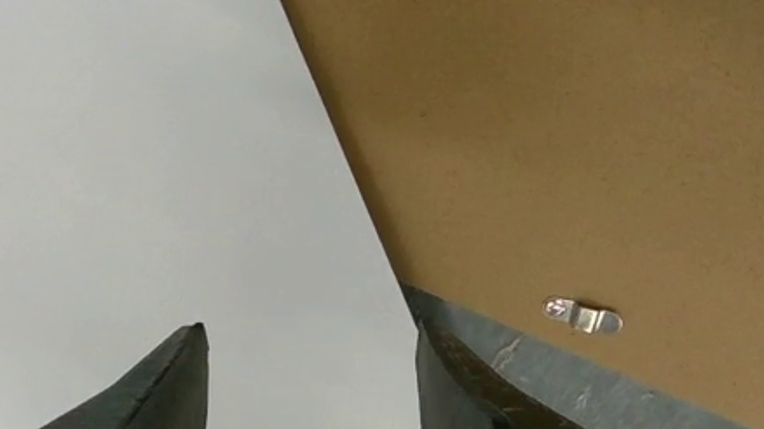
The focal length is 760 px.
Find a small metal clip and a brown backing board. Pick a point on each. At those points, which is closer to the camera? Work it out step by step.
Small metal clip: pixel (590, 320), depth ≈ 22.7 cm
Brown backing board: pixel (677, 40), depth ≈ 19.1 cm
Depths: 19.1 < 22.7
Closer: brown backing board
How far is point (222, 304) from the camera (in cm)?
25.7
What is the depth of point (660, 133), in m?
0.201
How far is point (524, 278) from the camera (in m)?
0.228
